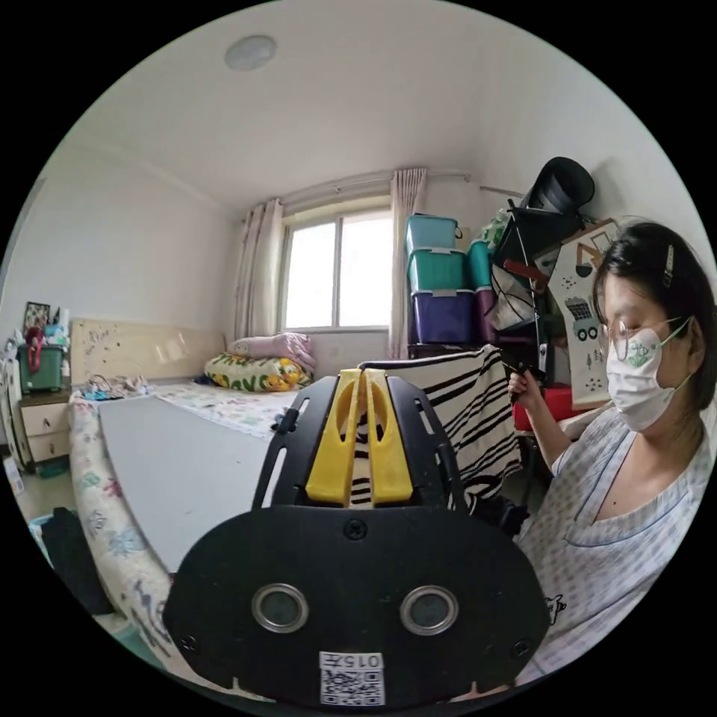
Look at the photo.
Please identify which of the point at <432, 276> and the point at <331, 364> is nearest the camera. The point at <432, 276>, it seems.
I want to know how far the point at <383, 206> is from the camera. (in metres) 2.66 metres or so.
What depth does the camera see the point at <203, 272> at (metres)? It's 2.73 metres away.
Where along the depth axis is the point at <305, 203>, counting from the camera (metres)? 2.86 metres.
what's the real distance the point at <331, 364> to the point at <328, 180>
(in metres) approx 3.02 metres
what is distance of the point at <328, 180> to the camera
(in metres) 2.61 metres from the camera.
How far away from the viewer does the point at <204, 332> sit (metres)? The depth is 2.87 metres.
